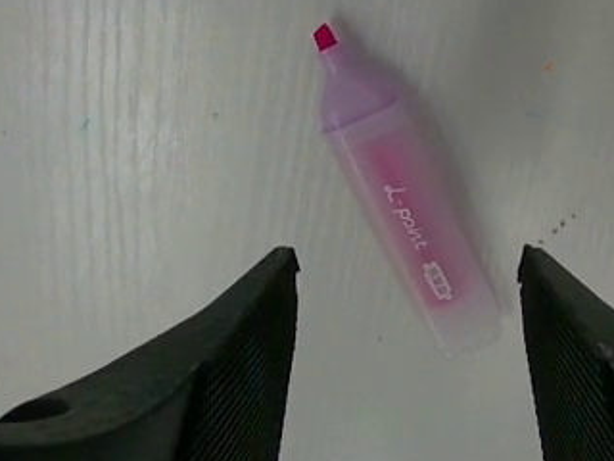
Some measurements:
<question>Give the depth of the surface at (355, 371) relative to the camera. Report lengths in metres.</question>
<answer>0.242 metres</answer>
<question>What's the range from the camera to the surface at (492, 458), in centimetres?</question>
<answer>25.0 centimetres</answer>
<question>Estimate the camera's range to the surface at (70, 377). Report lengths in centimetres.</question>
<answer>25.5 centimetres</answer>
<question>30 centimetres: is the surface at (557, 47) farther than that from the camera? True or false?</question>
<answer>false</answer>
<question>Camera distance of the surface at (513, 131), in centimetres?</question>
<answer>20.4 centimetres</answer>
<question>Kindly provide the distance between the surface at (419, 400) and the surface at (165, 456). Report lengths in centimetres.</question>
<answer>17.9 centimetres</answer>
